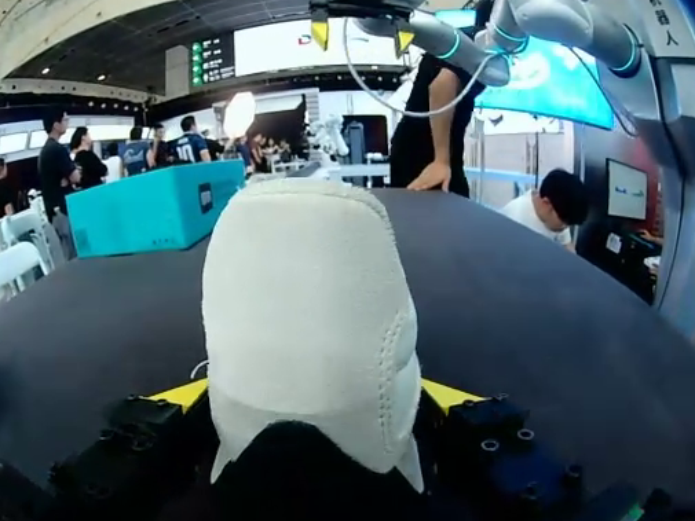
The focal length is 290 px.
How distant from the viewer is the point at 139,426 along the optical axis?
2.01 inches

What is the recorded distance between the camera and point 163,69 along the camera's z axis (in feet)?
16.084

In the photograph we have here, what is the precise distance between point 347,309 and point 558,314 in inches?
10.33

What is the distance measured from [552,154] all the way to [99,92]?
8829mm

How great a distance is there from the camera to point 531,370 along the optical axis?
161 millimetres

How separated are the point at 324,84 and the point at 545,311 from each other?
709.1cm

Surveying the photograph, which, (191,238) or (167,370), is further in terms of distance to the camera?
(191,238)

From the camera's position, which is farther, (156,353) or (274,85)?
(274,85)

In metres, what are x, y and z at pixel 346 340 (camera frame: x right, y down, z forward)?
(0.000, 0.017, 0.062)

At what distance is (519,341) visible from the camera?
194mm

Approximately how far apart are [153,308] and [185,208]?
0.232 meters

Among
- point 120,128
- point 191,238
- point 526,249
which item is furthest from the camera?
point 120,128

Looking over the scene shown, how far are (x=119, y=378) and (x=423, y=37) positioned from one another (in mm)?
782

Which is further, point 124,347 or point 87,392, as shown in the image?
point 124,347

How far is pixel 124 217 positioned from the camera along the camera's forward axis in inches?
15.51

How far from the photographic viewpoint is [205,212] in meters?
0.496

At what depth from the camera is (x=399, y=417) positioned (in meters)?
0.065

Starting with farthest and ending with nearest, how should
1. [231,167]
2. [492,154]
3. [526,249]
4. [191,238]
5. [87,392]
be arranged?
[492,154], [231,167], [191,238], [526,249], [87,392]

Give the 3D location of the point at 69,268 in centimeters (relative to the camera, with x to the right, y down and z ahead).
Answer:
(-51.8, 0.9, 35.9)

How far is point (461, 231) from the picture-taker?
0.483 metres

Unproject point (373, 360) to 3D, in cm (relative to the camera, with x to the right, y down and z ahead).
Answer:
(0.6, 2.2, 6.2)

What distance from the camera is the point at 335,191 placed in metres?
0.066

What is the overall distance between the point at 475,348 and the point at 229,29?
291.50 inches
